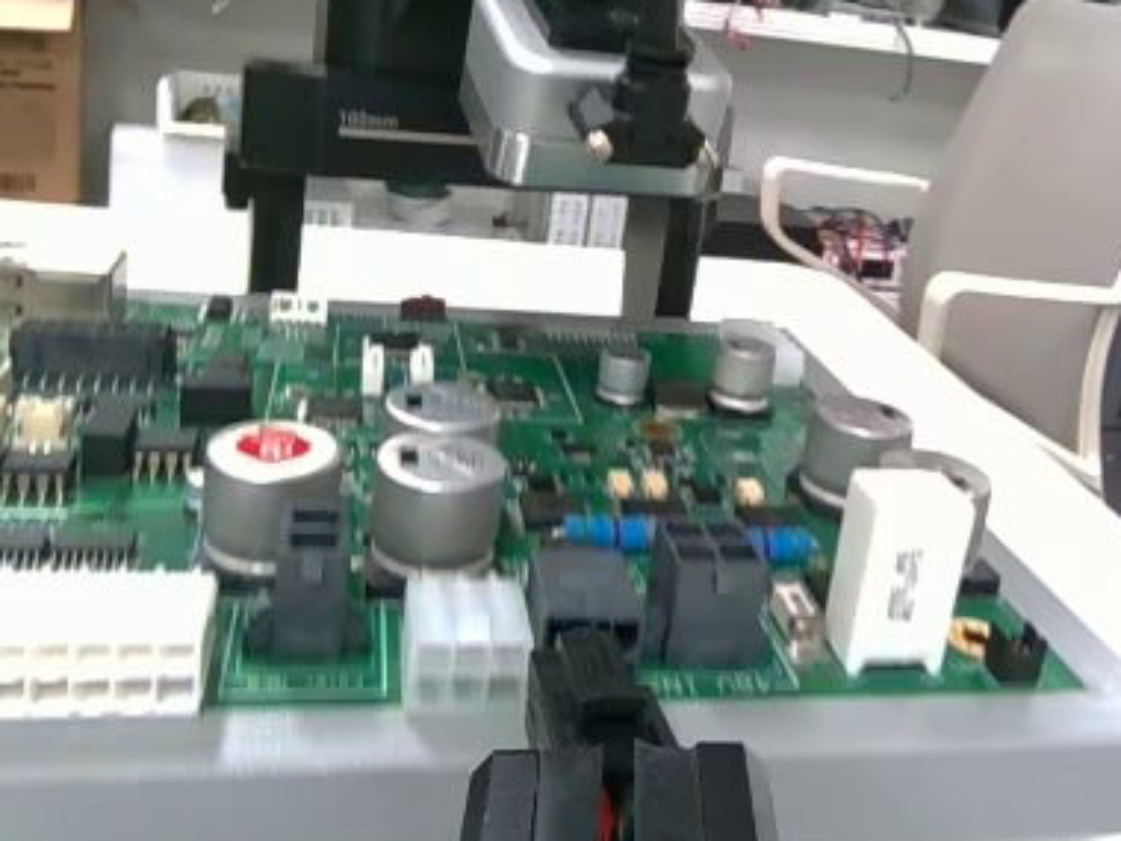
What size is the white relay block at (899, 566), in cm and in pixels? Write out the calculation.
Actual size ~ 2.8 cm
Endpoints: (878, 665), (920, 471)
Apparent size = sqrt((920 - 878)**2 + (665 - 471)**2) = 198 px
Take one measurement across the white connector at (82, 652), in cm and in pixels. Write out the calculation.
Actual size ~ 1.7 cm
Endpoints: (82, 570), (82, 715)
Apparent size = 715 - 570 = 145 px
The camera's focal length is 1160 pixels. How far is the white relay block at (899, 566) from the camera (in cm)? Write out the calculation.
Distance from the camera = focal length * actual size / apparent size = 1160 * 2.8 / 198 = 16.4 cm
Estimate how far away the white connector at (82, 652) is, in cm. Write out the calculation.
Distance from the camera = focal length * actual size / apparent size = 1160 * 1.7 / 145 = 13.6 cm
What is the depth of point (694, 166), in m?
0.196
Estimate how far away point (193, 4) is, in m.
2.517
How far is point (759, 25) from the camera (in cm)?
260.9
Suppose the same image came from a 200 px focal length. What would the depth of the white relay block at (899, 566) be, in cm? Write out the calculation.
Distance from the camera = focal length * actual size / apparent size = 200 * 2.8 / 198 = 2.8 cm
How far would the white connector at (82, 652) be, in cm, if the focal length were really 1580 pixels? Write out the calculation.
Distance from the camera = focal length * actual size / apparent size = 1580 * 1.7 / 145 = 18.5 cm
